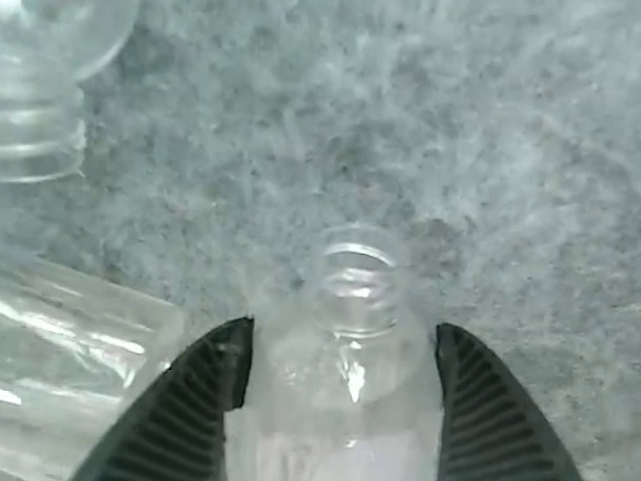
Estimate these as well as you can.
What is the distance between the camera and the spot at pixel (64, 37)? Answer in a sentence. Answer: The estimated depth of the spot at pixel (64, 37) from the camera is 11.4 centimetres.
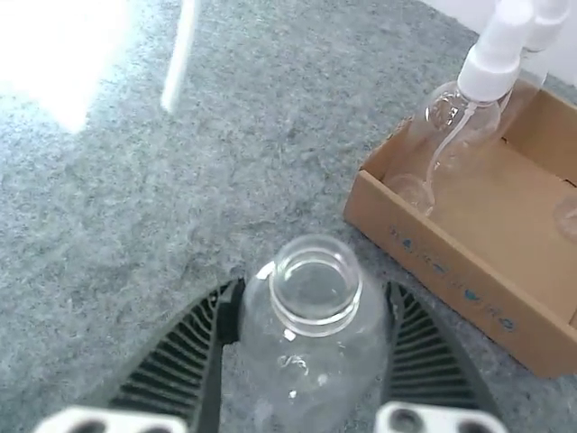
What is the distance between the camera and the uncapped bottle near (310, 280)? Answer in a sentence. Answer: The estimated depth of the uncapped bottle near (310, 280) from the camera is 10.6 centimetres.
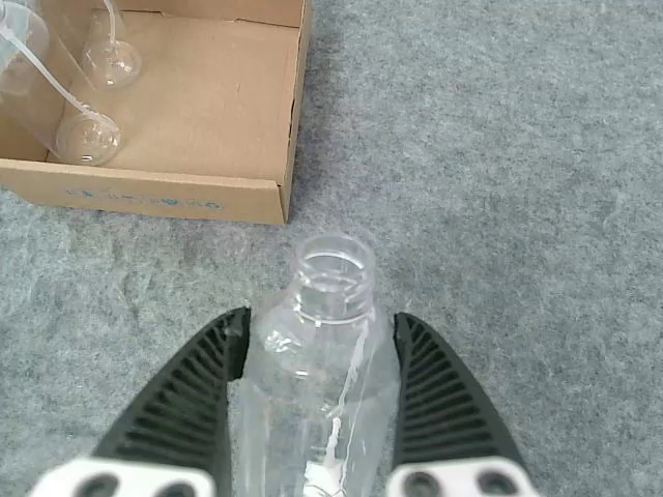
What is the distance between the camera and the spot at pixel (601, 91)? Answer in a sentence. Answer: The estimated depth of the spot at pixel (601, 91) from the camera is 32.2 centimetres.
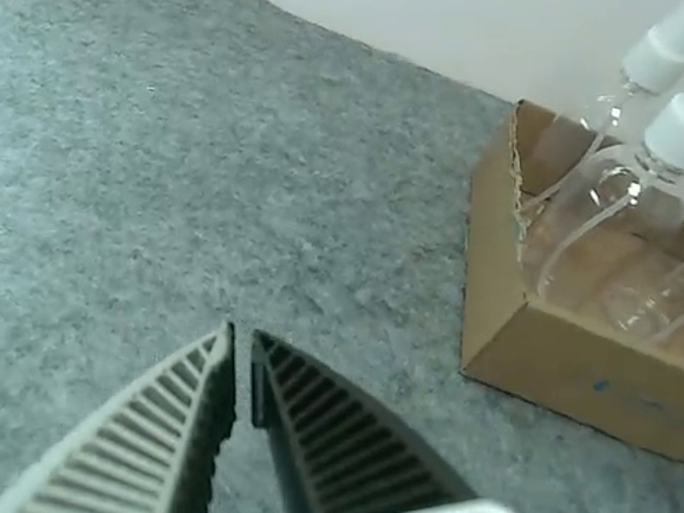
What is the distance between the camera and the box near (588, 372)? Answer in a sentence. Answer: The estimated depth of the box near (588, 372) from the camera is 24.5 centimetres.
